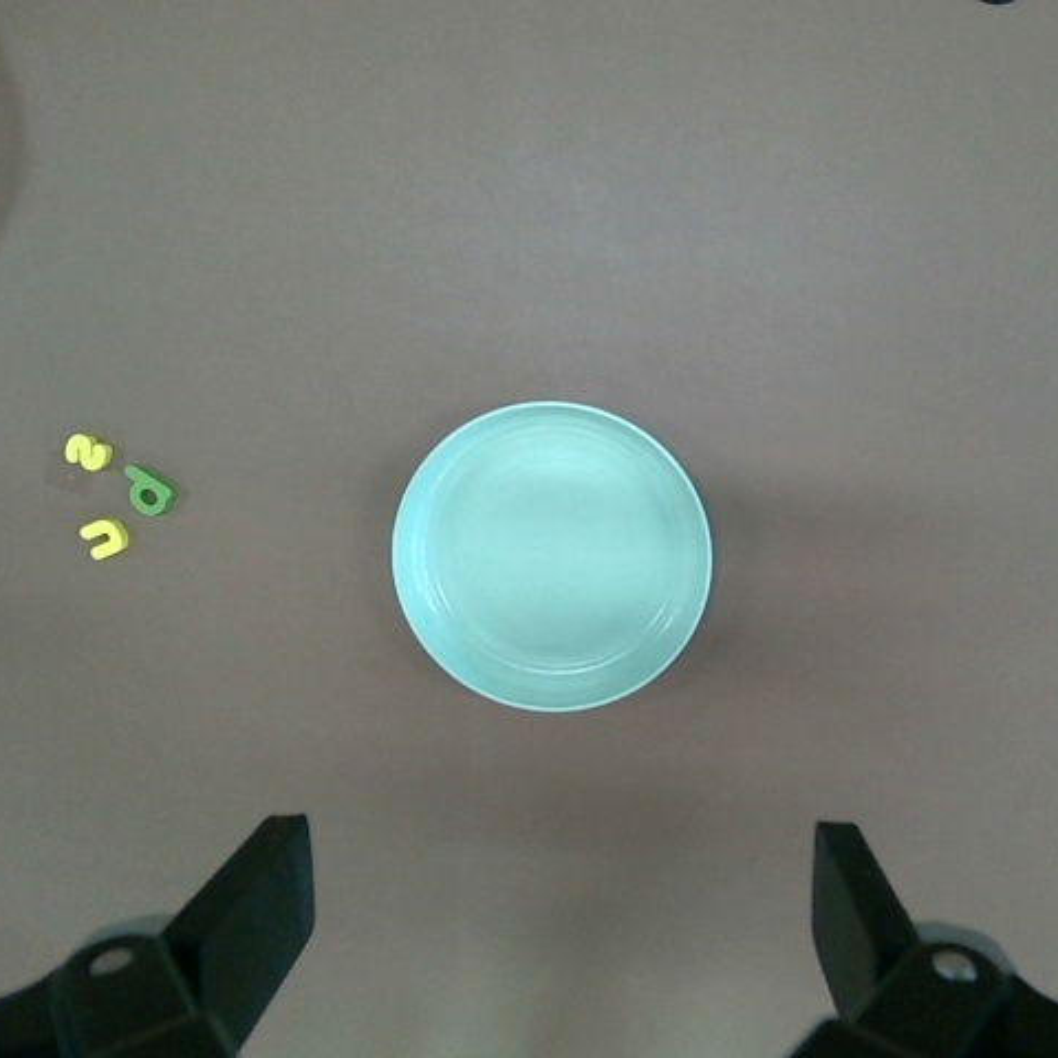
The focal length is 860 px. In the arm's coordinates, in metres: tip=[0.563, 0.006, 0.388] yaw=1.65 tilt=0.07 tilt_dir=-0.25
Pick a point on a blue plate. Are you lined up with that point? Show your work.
Blue plate: at (549, 541)
Spot straight below the gripper: (618, 515)
Gap right in the image ≈ -0.044 m
Gap up in the image ≈ -0.017 m
Image right, in the arm's axes = (cos(yaw), sin(yaw)) = (cos(1.65), sin(1.65)) = (-0.079, 0.997)
Image up, in the arm's axes = (-sin(yaw), cos(yaw)) = (-0.997, -0.079)
Move = gap right × image right + gap up × image up = -0.044 × (-0.079, 0.997) + (-0.017) × (-0.997, -0.079) = (0.020, -0.043) m
Target = tip + move = (0.563, 0.006) + (0.020, -0.043) = (0.583, -0.037) m
Length of the move = √(0.020² + (-0.043)²) = 0.047 m
Lined up (within 0.02 m)? 0.047 ≥ 0.02, so no
